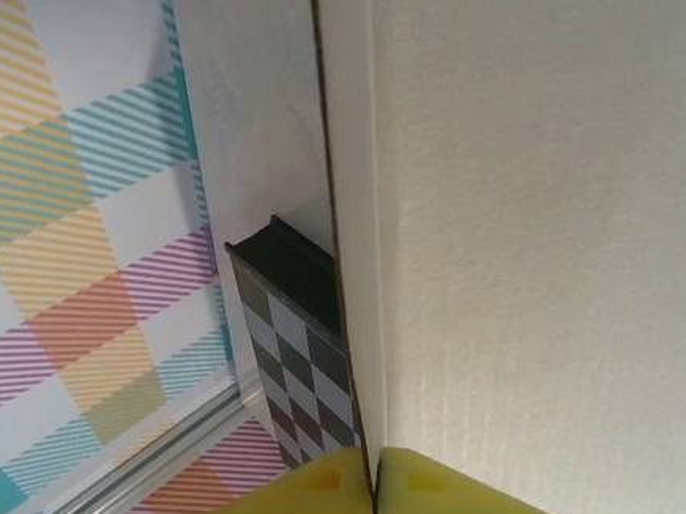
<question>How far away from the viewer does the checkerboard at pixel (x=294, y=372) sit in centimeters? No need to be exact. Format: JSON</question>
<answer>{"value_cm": 46}</answer>
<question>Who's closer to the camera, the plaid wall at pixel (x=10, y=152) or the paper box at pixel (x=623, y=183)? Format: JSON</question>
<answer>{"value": "paper box"}</answer>
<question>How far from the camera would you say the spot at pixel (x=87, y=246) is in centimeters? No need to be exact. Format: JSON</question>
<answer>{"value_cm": 53}</answer>
